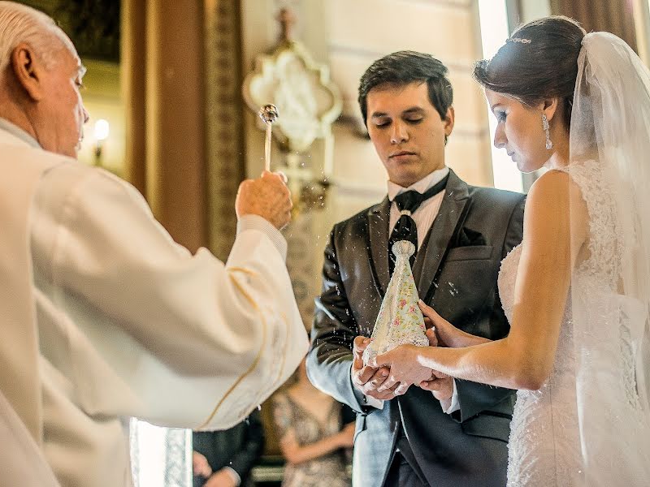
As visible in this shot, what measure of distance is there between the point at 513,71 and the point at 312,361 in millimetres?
1140

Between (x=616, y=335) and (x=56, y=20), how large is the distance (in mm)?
4405

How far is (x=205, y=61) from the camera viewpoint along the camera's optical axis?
199 inches

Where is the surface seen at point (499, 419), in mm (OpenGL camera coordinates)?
(512, -517, -2591)

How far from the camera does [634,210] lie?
2.25m

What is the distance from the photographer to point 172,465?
13.1 feet

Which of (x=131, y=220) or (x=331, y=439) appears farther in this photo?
(x=331, y=439)

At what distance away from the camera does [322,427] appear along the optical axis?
4.17 metres

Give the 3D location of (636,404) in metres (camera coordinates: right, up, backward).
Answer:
(0.76, -0.39, -2.16)

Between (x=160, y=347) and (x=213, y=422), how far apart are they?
0.76 ft

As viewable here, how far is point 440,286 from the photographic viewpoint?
2.70 metres

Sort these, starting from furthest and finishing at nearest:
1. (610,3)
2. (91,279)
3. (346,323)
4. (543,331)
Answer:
1. (610,3)
2. (346,323)
3. (543,331)
4. (91,279)

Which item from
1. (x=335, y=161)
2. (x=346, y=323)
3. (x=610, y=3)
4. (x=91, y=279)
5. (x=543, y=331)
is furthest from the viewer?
(x=335, y=161)

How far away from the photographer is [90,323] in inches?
71.0

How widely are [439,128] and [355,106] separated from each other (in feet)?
6.46

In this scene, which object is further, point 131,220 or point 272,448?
point 272,448

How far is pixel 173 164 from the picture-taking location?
195 inches

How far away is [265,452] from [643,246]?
2611 millimetres

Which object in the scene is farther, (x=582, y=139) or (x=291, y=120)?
(x=291, y=120)

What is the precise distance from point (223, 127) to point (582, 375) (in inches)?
127

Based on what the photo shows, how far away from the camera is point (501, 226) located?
271 centimetres

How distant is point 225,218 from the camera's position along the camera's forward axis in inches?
192

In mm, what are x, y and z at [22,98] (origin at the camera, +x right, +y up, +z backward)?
(-709, 340, -2049)
